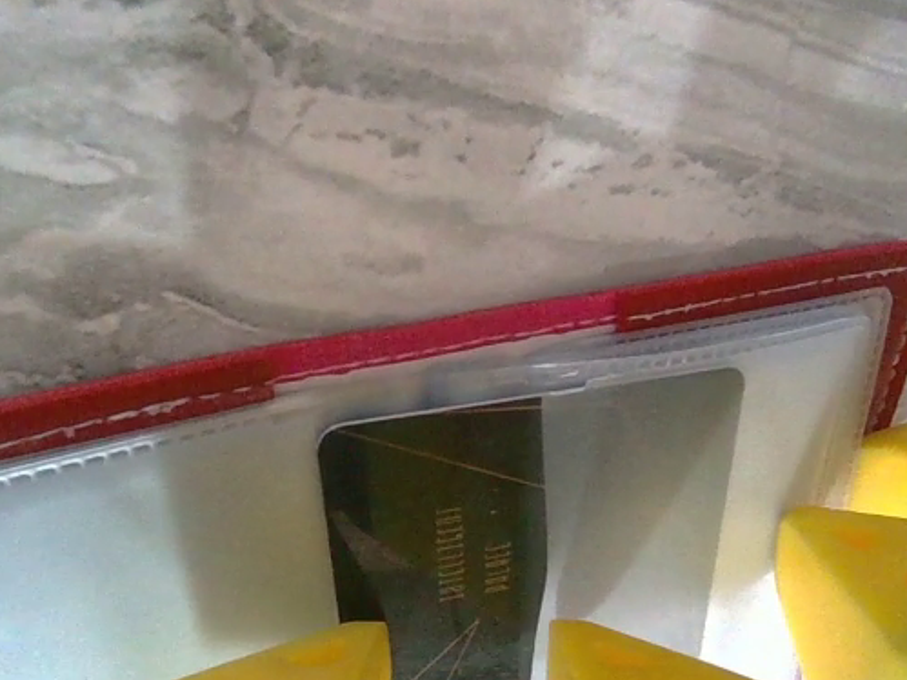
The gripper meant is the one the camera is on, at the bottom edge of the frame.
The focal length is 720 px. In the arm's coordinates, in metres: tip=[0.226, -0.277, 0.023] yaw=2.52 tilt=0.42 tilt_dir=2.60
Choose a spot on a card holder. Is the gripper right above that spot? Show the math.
Card holder: pixel (53, 582)
Spot straight below the gripper: (453, 639)
Error right in the image ≈ -0.044 m
Error up in the image ≈ 0.022 m
Image right, in the arm's axes = (cos(yaw), sin(yaw)) = (cos(2.52), sin(2.52)) = (-0.813, 0.582)
Image up, in the arm's axes = (-sin(yaw), cos(yaw)) = (-0.582, -0.813)
Move = error right * image right + error up * image up = -0.044 * (-0.813, 0.582) + 0.022 * (-0.582, -0.813) = (0.023, -0.043) m
New position = tip + move = (0.226, -0.277) + (0.023, -0.043) = (0.249, -0.320) m
Length of the move = sqrt(0.023^2 + (-0.043)^2) = 0.049 m
Lined up (within 0.02 m)? 0.049 >= 0.02, so no
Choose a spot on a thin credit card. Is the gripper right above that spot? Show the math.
Thin credit card: pixel (437, 491)
Spot straight below the gripper: (453, 639)
Error right in the image ≈ -0.002 m
Error up in the image ≈ 0.023 m
Image right, in the arm's axes = (cos(yaw), sin(yaw)) = (cos(2.52), sin(2.52)) = (-0.813, 0.582)
Image up, in the arm's axes = (-sin(yaw), cos(yaw)) = (-0.582, -0.813)
Move = error right * image right + error up * image up = -0.002 * (-0.813, 0.582) + 0.023 * (-0.582, -0.813) = (-0.012, -0.020) m
New position = tip + move = (0.226, -0.277) + (-0.012, -0.020) = (0.214, -0.297) m
Length of the move = sqrt((-0.012)^2 + (-0.020)^2) = 0.023 m
Lined up (within 0.02 m)? 0.023 >= 0.02, so no
